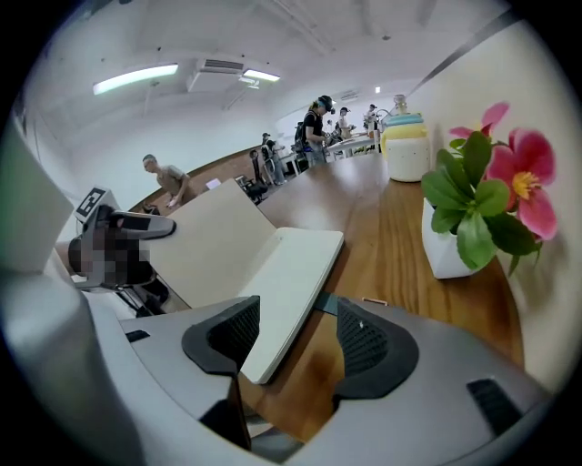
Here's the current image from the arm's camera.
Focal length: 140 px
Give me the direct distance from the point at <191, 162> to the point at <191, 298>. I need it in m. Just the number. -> 3.691
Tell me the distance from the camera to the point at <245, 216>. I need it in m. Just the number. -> 0.232
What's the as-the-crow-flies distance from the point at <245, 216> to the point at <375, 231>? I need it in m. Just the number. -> 0.217
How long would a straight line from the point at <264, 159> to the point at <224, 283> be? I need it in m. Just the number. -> 4.354
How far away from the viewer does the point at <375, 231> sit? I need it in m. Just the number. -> 0.196
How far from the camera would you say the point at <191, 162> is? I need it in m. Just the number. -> 2.482
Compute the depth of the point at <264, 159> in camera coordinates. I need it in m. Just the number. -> 3.806
